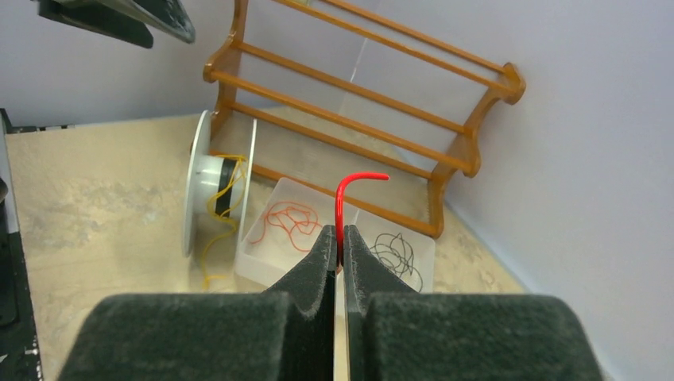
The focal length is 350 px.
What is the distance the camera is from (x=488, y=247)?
0.722 m

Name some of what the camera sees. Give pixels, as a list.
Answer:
- red cable [338, 215]

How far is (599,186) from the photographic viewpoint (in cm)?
55.5

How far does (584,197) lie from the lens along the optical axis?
1.889 feet

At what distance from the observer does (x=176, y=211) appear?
545 mm

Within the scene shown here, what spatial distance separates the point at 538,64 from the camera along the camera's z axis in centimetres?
58.3

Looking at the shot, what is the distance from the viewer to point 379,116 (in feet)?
2.622

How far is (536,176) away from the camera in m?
0.629

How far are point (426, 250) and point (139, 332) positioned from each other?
1.941ft

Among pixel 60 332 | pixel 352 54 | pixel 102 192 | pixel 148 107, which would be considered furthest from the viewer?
pixel 352 54

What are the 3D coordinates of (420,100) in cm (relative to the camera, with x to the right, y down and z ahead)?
(17.7, -22.1, 79.5)

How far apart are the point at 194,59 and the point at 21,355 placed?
21.52 inches

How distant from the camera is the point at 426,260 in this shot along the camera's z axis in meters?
0.588

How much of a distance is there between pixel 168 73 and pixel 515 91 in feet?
2.083

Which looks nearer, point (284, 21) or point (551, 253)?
point (551, 253)

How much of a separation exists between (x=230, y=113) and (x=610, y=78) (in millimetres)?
677

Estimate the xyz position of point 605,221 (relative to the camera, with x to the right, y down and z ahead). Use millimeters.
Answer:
(430, 42, 561)

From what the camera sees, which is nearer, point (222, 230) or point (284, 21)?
point (222, 230)
